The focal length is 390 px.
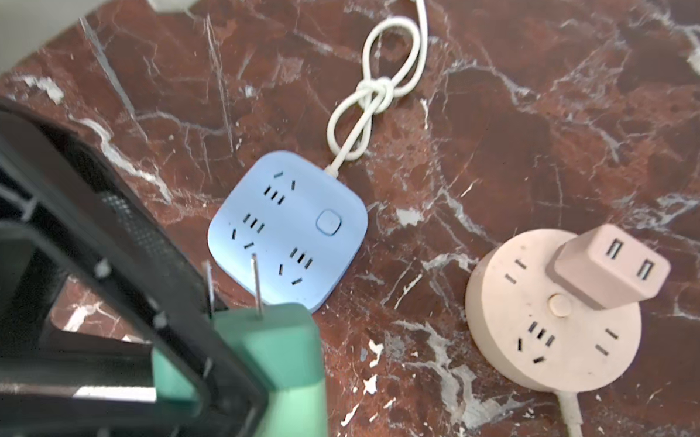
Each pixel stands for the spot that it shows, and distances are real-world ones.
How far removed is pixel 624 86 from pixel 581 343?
0.751 feet

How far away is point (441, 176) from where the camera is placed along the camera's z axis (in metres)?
0.341

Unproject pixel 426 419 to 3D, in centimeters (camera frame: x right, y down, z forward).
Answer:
(5.0, 13.0, 27.5)

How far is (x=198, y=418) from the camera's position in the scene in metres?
0.079

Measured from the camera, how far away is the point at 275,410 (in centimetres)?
9.0

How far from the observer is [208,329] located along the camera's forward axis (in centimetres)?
8.0

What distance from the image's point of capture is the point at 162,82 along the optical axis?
1.136 feet

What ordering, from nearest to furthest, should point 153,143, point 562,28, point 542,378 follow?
point 542,378 → point 153,143 → point 562,28

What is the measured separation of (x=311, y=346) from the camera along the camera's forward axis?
0.307ft

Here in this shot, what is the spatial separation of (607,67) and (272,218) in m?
0.324

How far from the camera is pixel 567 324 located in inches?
10.99

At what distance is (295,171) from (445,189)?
0.124m

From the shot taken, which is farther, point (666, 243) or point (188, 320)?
point (666, 243)

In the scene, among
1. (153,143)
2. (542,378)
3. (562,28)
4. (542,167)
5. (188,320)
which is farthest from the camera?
(562,28)

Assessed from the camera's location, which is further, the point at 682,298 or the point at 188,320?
the point at 682,298

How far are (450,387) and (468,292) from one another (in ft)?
0.209

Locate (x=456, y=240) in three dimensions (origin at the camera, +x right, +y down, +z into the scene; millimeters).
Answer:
(80, 17, 323)

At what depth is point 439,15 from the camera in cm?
39.9

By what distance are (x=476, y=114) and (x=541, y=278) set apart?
0.144 m

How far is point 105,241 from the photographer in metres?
0.065

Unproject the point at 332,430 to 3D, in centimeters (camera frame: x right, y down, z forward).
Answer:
(-1.3, 13.7, 26.5)

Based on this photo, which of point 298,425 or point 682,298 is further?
point 682,298

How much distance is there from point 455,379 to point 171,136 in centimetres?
29.0
